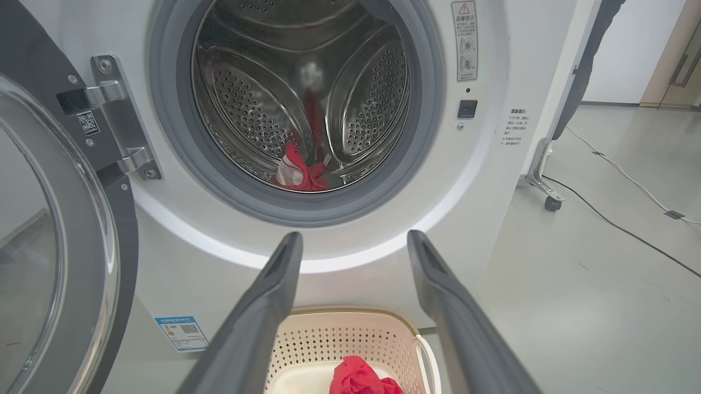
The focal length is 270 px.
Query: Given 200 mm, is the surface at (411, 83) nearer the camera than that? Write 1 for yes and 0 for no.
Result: 0
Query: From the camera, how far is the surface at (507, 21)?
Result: 23.5 cm
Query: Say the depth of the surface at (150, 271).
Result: 35.7 cm
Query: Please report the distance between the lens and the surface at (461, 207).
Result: 35.0 cm
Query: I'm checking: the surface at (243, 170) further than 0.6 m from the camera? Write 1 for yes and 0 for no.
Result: 0
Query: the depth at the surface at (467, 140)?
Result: 30.7 cm
